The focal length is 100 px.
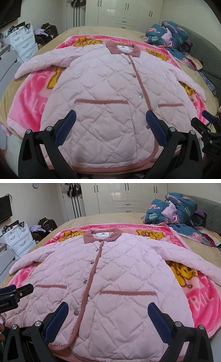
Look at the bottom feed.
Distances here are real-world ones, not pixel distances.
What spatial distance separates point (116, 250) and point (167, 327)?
0.38 meters

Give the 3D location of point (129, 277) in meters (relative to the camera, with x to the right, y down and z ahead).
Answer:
(0.054, 0.015, 0.278)

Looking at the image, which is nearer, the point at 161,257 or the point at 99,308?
the point at 99,308

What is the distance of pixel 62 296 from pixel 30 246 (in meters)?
1.69

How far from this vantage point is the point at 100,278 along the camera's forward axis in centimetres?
28.7

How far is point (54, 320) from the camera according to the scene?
7.2cm

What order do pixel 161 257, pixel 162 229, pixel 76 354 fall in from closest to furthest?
pixel 76 354 < pixel 161 257 < pixel 162 229

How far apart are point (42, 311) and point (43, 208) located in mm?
2913

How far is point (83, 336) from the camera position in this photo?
167 mm

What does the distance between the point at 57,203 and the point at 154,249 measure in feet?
11.75

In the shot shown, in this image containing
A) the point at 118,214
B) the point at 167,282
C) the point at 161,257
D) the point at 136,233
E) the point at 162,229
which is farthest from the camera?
the point at 118,214

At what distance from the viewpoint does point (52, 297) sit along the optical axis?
0.23 m

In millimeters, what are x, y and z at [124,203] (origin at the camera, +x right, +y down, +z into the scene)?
(386, -1888, 2137)

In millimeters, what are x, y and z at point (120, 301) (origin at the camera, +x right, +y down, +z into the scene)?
(22, 66, 216)

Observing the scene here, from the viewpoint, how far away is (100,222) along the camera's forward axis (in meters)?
1.04

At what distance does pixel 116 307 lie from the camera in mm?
203

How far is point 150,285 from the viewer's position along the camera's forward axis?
24.5 centimetres

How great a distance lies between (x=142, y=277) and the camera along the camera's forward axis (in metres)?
0.27

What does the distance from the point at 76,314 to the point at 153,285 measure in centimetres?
20.9

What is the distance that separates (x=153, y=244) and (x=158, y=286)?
0.793 ft

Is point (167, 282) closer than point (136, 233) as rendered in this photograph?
Yes

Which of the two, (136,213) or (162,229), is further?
(136,213)
